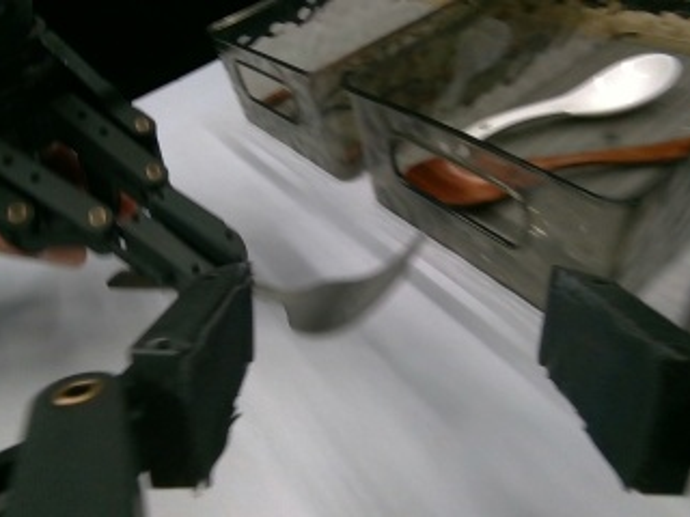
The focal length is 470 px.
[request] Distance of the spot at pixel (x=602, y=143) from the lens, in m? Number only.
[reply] 0.276
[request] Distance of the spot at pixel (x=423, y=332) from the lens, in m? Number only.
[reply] 0.218
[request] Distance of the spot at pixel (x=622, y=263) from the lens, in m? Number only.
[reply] 0.165
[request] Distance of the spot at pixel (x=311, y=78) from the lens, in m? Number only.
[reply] 0.258
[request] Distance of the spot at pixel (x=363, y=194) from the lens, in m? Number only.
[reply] 0.298
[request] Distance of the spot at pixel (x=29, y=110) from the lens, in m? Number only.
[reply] 0.168
